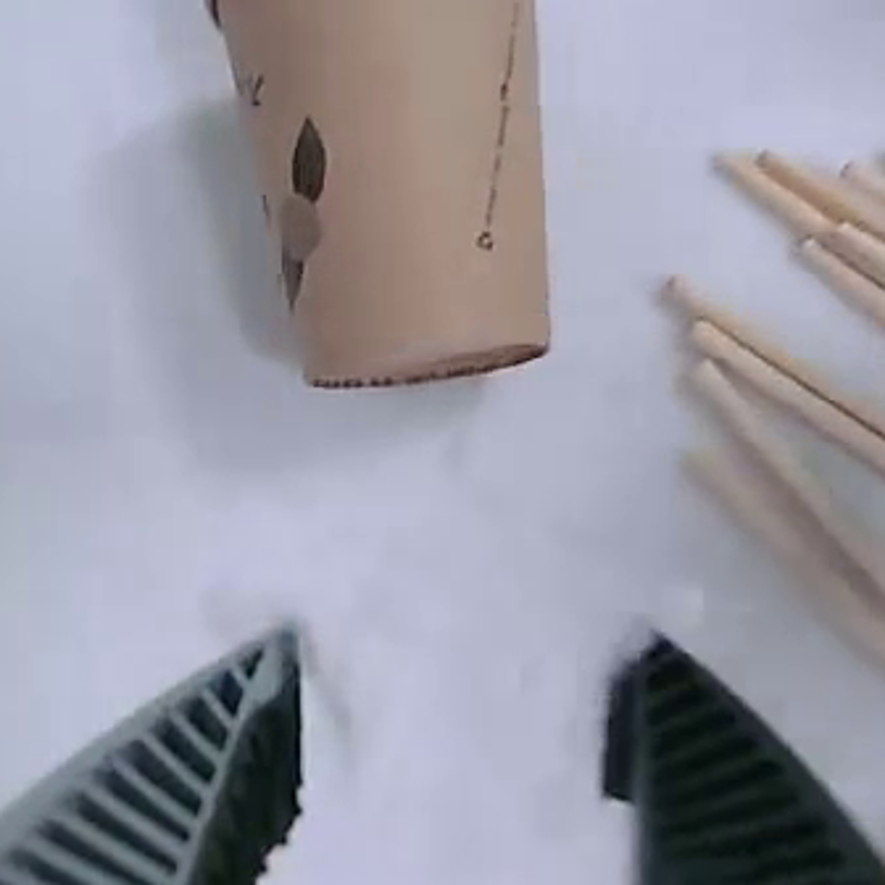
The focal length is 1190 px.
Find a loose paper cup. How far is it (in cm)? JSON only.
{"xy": [391, 127], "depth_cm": 21.6}
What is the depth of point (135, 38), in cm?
29.3
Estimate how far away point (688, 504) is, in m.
0.258
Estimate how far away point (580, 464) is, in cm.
26.2
